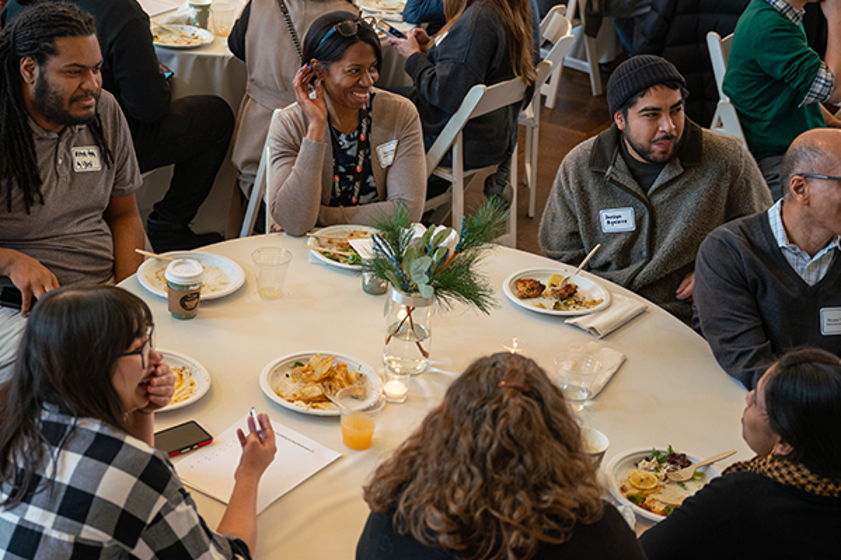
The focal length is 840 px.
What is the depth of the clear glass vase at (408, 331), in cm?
199.1
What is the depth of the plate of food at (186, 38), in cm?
415.6
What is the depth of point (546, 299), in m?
2.35
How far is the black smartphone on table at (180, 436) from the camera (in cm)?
170.8
